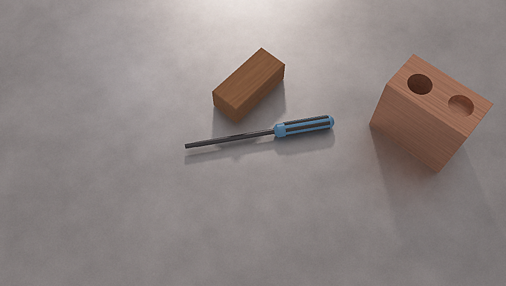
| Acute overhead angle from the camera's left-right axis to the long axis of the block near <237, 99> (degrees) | 48 |
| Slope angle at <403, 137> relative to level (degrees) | 90 |
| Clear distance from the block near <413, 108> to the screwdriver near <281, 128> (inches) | 1.4 |
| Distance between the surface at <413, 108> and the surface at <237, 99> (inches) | 6.1 |
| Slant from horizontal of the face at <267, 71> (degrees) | 0 |
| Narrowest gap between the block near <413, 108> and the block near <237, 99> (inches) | 3.8 |
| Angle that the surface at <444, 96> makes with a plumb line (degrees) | 90 |
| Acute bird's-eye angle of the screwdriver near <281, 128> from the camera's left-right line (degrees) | 11 |
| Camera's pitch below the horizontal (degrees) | 63 |
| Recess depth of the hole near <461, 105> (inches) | 0.3 |
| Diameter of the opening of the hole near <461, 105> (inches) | 0.8 |
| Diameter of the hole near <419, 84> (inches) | 0.8 |
